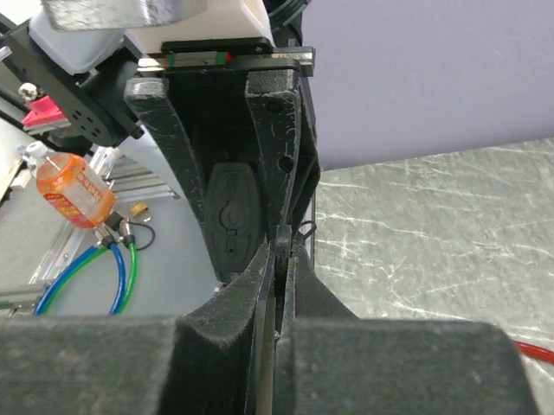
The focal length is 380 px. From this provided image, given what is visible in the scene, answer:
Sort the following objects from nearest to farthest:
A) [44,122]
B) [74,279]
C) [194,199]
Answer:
[194,199] < [74,279] < [44,122]

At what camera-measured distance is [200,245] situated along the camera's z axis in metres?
0.716

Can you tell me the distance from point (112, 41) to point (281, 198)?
24.1cm

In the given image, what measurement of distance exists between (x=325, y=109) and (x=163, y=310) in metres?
0.456

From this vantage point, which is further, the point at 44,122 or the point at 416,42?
the point at 44,122

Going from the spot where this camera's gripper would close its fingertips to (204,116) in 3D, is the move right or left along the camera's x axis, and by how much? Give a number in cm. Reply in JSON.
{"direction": "left", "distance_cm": 3.8}

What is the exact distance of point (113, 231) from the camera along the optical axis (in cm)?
81.1

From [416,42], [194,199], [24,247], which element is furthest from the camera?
[24,247]

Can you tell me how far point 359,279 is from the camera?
22.73 inches

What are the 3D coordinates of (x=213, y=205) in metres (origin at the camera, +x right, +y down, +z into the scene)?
(-0.033, -0.001, 0.198)

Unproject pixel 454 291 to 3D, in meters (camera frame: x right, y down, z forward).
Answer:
(0.252, 0.120, 0.519)

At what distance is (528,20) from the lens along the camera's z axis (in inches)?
21.43

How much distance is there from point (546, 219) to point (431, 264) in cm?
19.3

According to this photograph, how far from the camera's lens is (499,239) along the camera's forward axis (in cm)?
55.3

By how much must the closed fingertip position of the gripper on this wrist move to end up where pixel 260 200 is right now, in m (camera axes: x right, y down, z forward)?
(-0.011, -0.022, 0.042)

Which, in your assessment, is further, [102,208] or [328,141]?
[102,208]

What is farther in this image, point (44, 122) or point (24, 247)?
point (24, 247)

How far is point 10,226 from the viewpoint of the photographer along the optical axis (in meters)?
2.429

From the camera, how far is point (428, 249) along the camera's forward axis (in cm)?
57.7

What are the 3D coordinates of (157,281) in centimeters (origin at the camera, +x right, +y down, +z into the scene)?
(-21.3, 13.2, 68.5)

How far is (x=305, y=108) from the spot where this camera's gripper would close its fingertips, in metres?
0.067

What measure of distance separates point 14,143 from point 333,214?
3.076 m

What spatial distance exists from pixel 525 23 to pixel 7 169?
3.224 metres

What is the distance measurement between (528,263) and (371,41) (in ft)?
1.360

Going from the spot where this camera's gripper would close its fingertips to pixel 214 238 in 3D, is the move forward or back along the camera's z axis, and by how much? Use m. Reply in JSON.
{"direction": "forward", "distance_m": 0.051}

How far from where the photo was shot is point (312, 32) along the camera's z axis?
0.595 m

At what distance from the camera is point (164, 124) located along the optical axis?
17.7 centimetres
